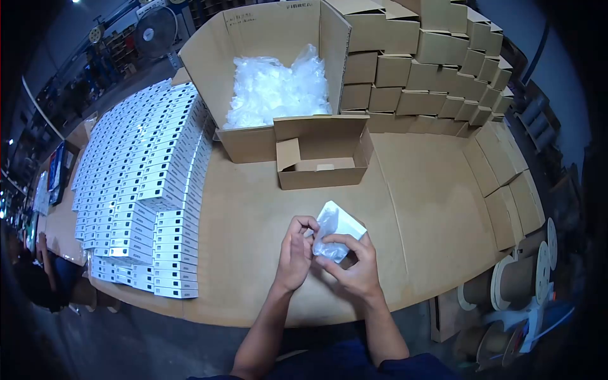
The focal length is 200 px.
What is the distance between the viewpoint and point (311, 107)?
0.47m

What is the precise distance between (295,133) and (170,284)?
0.47 metres

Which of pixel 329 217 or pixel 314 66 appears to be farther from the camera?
pixel 314 66

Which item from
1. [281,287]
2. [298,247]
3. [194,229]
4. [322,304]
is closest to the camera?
[298,247]

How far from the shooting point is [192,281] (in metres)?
0.40

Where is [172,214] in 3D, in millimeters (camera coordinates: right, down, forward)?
(-316, 61, 410)

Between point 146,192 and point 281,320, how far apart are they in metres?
0.39

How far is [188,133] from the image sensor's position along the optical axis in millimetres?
446

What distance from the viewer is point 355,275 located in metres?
0.28

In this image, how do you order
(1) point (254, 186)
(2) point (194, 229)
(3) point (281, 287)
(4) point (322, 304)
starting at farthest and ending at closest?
(1) point (254, 186) → (2) point (194, 229) → (4) point (322, 304) → (3) point (281, 287)

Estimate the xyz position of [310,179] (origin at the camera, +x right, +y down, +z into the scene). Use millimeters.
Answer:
(29, -29, 500)

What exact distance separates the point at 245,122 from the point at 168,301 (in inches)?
21.07

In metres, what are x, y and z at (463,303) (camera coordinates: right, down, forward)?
(1.217, 0.841, 0.867)

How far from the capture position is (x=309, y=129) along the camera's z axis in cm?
45.1

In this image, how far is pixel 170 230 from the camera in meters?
0.39

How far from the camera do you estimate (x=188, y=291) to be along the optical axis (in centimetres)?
35.7

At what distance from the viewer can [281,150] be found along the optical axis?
459mm

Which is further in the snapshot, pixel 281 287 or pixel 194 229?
pixel 194 229

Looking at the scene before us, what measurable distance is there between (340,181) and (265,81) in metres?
0.34

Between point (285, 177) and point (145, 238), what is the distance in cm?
39.7

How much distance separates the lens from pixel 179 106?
1.498 feet

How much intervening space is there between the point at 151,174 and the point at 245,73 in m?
0.39

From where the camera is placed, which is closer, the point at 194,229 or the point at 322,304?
the point at 322,304
